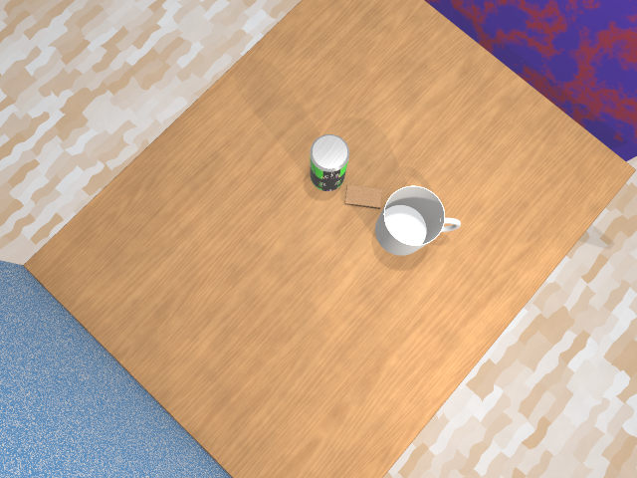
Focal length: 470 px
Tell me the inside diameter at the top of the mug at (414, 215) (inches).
3.8 inches
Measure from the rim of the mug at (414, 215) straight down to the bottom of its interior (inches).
4.4 inches
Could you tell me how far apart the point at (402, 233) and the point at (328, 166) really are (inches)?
7.9 inches
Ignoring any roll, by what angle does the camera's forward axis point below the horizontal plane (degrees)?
79 deg
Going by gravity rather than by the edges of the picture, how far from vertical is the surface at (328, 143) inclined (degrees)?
90 deg
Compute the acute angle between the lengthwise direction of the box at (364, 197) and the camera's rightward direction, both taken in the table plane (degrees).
7 deg
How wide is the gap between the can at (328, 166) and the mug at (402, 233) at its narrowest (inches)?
3.6 inches
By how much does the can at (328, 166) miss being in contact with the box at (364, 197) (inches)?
0.4 inches
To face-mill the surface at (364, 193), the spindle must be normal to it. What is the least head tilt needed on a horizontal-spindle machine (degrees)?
90 deg
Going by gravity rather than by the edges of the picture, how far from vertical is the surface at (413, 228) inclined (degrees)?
90 deg
